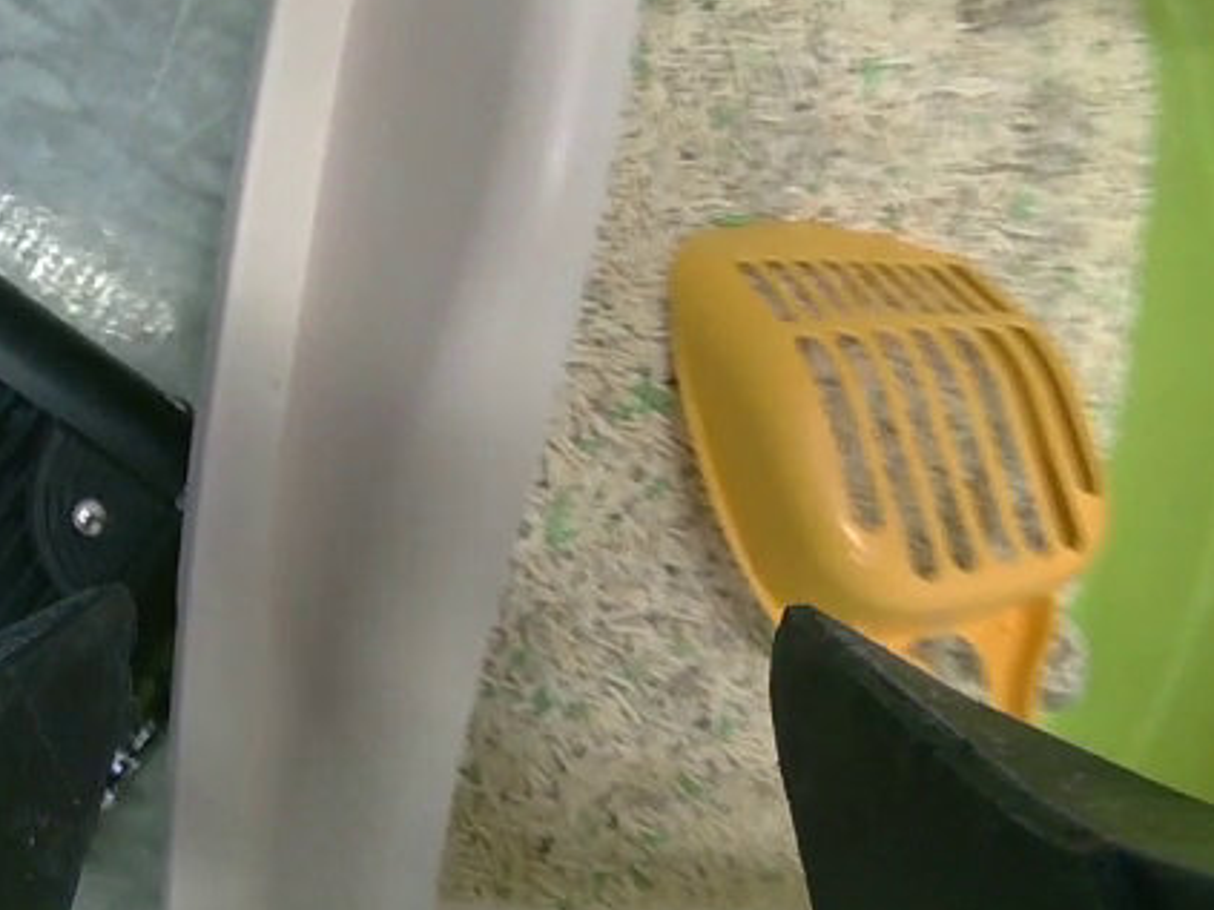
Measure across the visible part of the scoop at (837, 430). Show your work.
Real span ≈ 10.4 cm
Opposite edges: (675, 369), (1102, 530)
Span in the image = √((1102 − 675)² + (530 − 369)²) = 456 px
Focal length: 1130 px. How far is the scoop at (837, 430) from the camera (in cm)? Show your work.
Distance from the camera = focal length × real span ÷ span in the image = 1130 × 10.4 ÷ 456 = 25.8 cm
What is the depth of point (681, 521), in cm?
27.7
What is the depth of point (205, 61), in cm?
25.2
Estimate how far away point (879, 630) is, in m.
0.25
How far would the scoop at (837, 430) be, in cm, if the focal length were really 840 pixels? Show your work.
Distance from the camera = focal length × real span ÷ span in the image = 840 × 10.4 ÷ 456 = 19.2 cm
